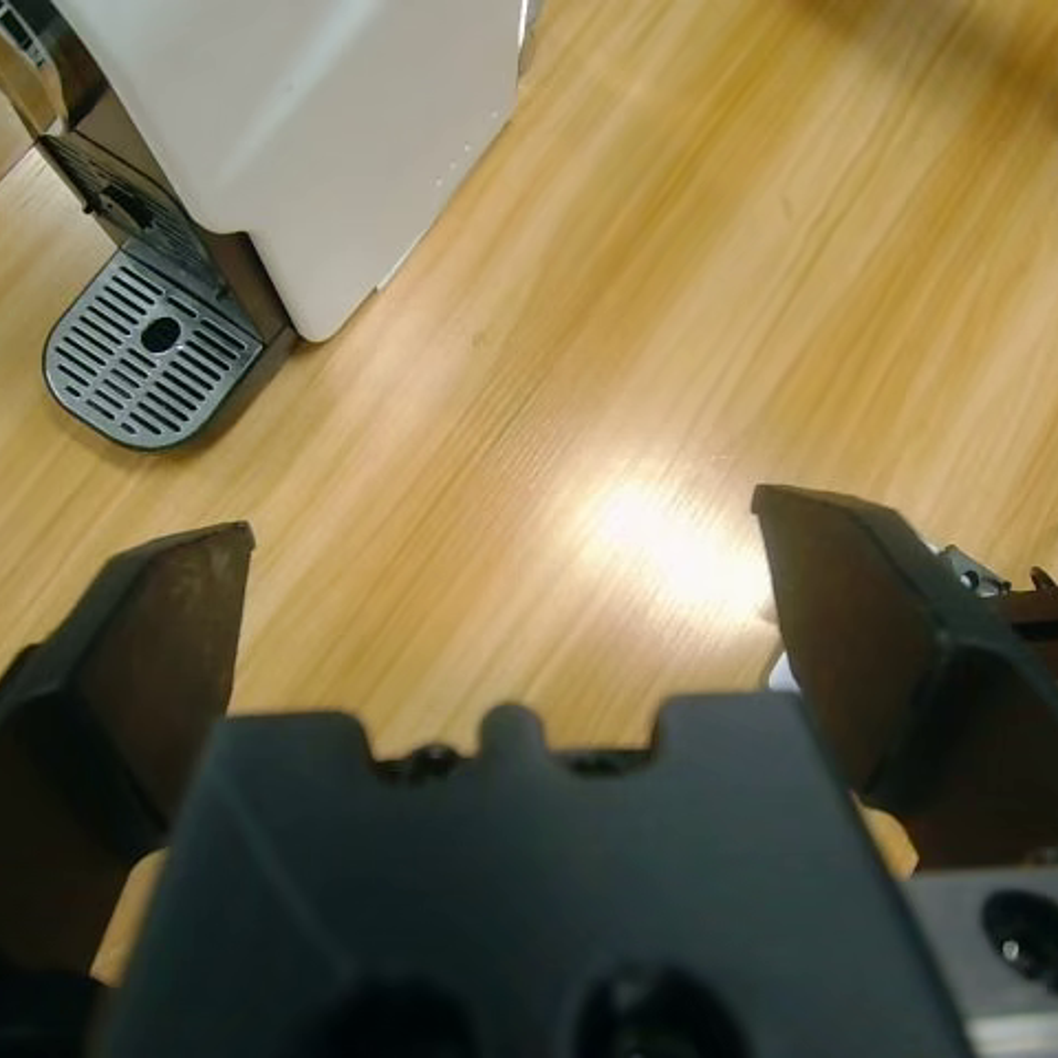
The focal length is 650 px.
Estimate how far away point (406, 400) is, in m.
0.334
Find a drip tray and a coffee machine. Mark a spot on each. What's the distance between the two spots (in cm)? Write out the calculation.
Drip tray: at (142, 362), depth: about 30.2 cm
Coffee machine: at (265, 153), depth: about 21.3 cm
Offset across the image: about 9.7 cm
Depth offset = 30.2 - 21.3 = 8.9 cm
Total distance = sqrt(offset across the image^2 + depth offset^2) = sqrt(9.7^2 + 8.9^2) = 13.2 cm
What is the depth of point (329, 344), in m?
0.335
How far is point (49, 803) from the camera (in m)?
0.073
